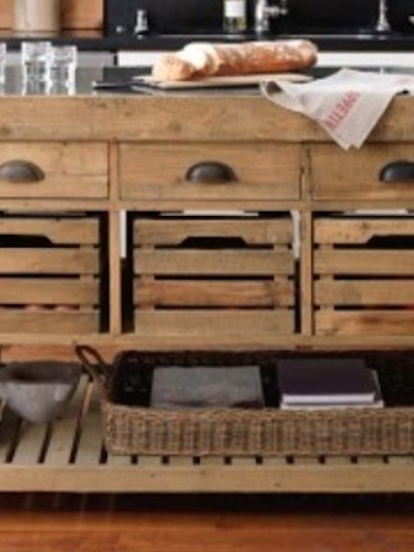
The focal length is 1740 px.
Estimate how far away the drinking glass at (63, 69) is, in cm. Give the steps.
Edge pixels: (63, 45), (63, 92)
Real size ≈ 10.9 cm
Apparent size = 92 − 45 = 47 px
Distance = focal length × real size ÷ apparent size = 1740 × 10.9 ÷ 47 = 403.5 cm
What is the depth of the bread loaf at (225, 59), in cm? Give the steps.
Edge pixels: (153, 65), (318, 52)
Real size ≈ 37.6 cm
Apparent size = √((318 − 153)² + (65 − 52)²) = 166 px
Distance = focal length × real size ÷ apparent size = 1740 × 37.6 ÷ 166 = 394.1 cm
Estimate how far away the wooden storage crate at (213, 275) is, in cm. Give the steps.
Edge pixels: (132, 275), (297, 275)
Real size ≈ 35.9 cm
Apparent size = 297 − 132 = 165 px
Distance = focal length × real size ÷ apparent size = 1740 × 35.9 ÷ 165 = 378.6 cm
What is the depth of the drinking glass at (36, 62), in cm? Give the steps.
Edge pixels: (36, 41), (36, 84)
Real size ≈ 10.1 cm
Apparent size = 84 − 41 = 43 px
Distance = focal length × real size ÷ apparent size = 1740 × 10.1 ÷ 43 = 408.7 cm
